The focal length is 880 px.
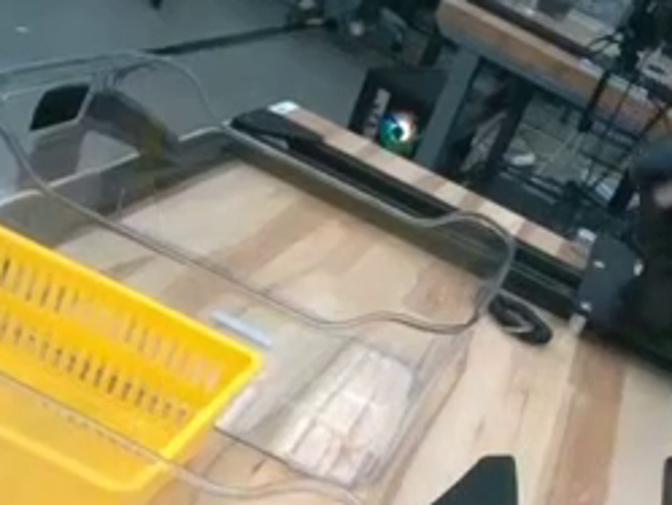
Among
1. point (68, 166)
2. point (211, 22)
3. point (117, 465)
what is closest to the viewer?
point (117, 465)

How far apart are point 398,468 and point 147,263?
0.207 metres

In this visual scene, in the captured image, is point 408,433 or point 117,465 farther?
point 408,433

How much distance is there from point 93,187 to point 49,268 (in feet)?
0.583

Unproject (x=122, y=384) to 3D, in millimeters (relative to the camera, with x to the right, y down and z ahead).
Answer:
(-96, 62, 429)

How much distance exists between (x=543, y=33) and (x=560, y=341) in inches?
61.02

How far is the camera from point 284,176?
0.747 m

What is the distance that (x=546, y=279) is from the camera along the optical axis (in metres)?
0.718

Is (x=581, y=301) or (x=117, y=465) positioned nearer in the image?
(x=117, y=465)

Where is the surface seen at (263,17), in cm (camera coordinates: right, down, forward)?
(-31.9, -111.6, 449.9)

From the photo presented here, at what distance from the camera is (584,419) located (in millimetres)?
564

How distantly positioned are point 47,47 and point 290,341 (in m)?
3.016

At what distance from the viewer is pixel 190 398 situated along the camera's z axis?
417 mm

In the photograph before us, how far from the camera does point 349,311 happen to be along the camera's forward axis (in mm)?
591

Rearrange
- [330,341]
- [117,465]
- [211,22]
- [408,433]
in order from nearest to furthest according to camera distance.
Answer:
[117,465], [408,433], [330,341], [211,22]

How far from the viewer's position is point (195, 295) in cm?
54.6

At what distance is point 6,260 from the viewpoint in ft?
1.426

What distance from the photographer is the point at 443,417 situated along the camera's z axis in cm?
51.6

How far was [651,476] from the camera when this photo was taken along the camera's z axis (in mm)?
529

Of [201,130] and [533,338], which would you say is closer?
[533,338]

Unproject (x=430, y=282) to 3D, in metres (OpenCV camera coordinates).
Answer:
(0.074, 0.023, 0.675)

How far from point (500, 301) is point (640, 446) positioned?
0.173 m

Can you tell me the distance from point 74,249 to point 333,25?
399.8 cm
